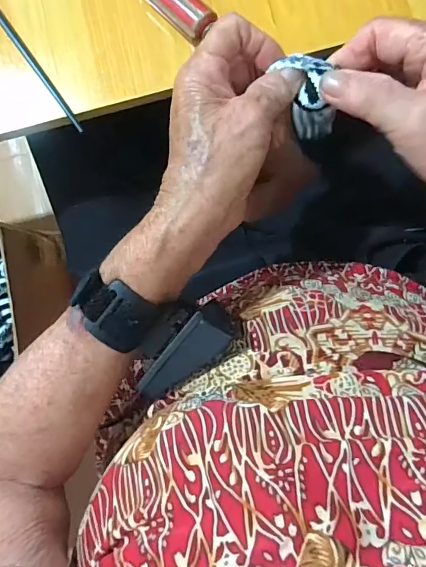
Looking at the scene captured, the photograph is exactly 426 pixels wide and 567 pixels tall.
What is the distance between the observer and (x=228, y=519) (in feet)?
0.644

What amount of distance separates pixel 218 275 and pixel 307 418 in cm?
16.5

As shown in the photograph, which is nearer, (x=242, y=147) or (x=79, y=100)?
(x=242, y=147)

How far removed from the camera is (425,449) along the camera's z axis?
203mm

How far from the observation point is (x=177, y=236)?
0.740 ft

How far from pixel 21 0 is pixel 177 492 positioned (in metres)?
0.364

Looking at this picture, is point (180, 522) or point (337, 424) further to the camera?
point (337, 424)

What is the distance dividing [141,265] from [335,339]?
12.8cm

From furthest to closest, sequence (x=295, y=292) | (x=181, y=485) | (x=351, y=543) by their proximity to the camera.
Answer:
(x=295, y=292), (x=181, y=485), (x=351, y=543)

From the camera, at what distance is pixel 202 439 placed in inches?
8.90

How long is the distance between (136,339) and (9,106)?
0.211 metres

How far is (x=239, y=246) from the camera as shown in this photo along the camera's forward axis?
40.8 centimetres

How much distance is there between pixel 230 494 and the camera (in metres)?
0.202

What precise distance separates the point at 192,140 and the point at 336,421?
0.525ft

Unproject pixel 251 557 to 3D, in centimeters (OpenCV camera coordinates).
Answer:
(1.5, 10.8, 18.5)

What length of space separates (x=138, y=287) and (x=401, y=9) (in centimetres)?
27.6

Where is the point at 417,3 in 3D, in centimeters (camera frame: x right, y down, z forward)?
(14.8, -20.4, 29.8)

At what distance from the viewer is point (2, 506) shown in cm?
23.8

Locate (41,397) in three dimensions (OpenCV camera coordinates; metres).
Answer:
(-0.098, 0.063, 0.251)

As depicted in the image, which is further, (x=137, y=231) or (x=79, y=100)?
(x=79, y=100)

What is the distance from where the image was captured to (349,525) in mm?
193

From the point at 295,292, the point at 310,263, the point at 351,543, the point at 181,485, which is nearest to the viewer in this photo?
the point at 351,543

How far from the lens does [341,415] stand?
228 mm
